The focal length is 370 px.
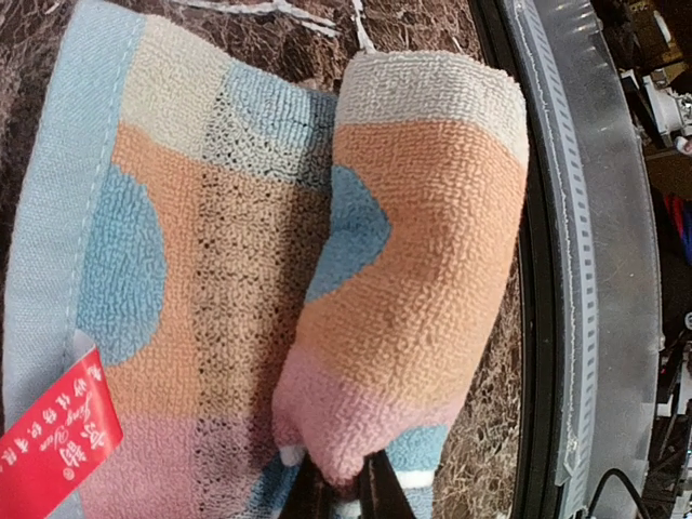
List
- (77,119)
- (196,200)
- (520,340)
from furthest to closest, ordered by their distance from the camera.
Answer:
(520,340)
(196,200)
(77,119)

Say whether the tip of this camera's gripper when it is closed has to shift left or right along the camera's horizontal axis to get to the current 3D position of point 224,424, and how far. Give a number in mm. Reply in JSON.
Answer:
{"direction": "left", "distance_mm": 31}

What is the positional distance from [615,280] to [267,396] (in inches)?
13.49

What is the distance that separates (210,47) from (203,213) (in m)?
0.043

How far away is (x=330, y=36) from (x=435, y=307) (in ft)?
0.381

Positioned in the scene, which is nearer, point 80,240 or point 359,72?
point 80,240

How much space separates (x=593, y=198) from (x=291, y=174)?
28.4 cm

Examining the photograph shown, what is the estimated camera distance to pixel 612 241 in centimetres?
28.7

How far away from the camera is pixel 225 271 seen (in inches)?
3.42

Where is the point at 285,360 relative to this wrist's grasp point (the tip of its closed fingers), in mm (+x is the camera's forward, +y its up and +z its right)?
(1, 28, -16)

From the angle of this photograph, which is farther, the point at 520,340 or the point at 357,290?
the point at 520,340

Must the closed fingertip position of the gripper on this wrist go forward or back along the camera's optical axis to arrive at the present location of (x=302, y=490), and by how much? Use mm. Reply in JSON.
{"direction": "back", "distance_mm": 26}

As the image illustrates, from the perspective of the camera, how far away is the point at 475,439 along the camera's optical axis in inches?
6.01

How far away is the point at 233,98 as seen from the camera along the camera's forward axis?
0.285ft

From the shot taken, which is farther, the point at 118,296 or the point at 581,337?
the point at 581,337

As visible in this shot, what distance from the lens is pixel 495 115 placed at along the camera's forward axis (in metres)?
0.076

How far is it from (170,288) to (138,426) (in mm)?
33

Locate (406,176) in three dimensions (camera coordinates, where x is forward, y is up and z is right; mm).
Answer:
(78, 18, 15)

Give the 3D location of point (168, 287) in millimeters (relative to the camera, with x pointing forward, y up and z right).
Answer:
(77, -6, -38)

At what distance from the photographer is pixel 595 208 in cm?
26.3

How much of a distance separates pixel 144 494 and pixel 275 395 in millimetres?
43

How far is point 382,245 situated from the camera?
79 millimetres

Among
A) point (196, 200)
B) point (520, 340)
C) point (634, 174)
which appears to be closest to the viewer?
point (196, 200)

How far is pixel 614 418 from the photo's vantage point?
0.277 metres

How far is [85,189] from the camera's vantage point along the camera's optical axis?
61 millimetres

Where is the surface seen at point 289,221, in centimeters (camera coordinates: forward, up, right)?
(9.7, 1.1, -1.3)

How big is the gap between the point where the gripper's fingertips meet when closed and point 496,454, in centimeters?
11.6
